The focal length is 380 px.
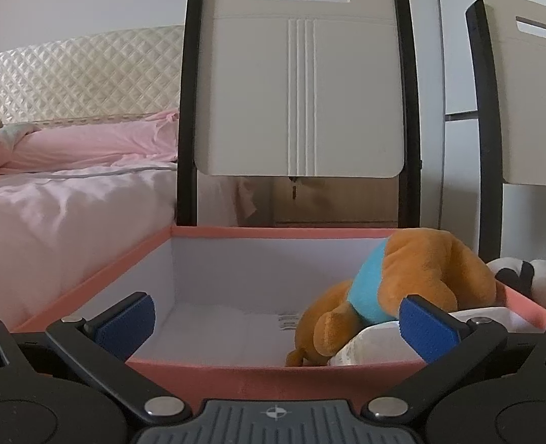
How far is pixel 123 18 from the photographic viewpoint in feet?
4.141

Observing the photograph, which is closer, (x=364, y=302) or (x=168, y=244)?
(x=364, y=302)

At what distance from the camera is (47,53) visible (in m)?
1.193

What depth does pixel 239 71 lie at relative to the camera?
0.502 metres

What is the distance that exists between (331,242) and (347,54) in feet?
0.879

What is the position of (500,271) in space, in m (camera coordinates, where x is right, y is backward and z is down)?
(0.247, -0.359, 0.056)

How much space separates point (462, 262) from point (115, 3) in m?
1.558

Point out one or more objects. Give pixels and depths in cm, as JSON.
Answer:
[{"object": "pink box", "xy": [229, 373], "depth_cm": 14.1}, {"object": "orange plush", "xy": [422, 277], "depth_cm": 21.7}]

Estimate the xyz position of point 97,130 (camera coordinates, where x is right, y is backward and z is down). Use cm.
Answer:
(-47.7, -93.0, -24.4)

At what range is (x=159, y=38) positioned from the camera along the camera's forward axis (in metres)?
1.200

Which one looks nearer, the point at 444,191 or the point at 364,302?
the point at 364,302

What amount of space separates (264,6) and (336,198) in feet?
1.872

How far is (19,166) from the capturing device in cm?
84.9

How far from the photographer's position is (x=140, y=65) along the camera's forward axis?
1.204 meters

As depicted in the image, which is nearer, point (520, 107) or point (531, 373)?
point (531, 373)

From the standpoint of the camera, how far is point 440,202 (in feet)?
4.634

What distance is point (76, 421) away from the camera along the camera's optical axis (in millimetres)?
53

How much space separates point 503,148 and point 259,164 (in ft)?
1.213
